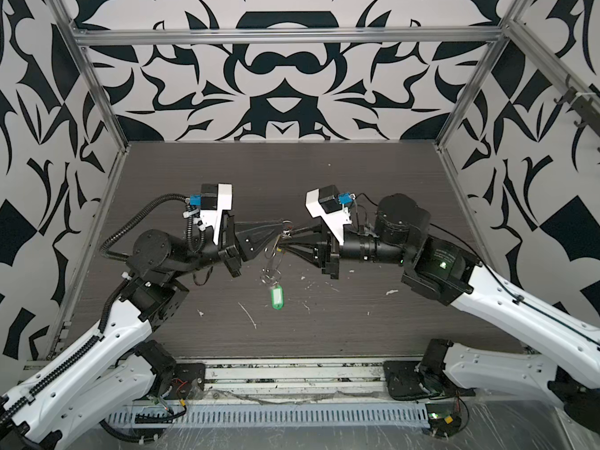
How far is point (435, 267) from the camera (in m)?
0.476
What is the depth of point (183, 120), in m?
1.206
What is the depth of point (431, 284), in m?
0.470
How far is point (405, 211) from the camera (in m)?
0.462
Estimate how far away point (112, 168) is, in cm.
122.0
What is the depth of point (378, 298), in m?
0.868
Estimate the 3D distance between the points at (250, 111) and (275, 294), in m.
0.693
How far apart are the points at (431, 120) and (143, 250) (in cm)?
108.7
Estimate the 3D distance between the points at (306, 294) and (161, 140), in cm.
77.4
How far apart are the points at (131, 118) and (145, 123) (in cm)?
4.9
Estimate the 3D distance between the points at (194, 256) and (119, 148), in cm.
89.0
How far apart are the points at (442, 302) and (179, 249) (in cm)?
39.4
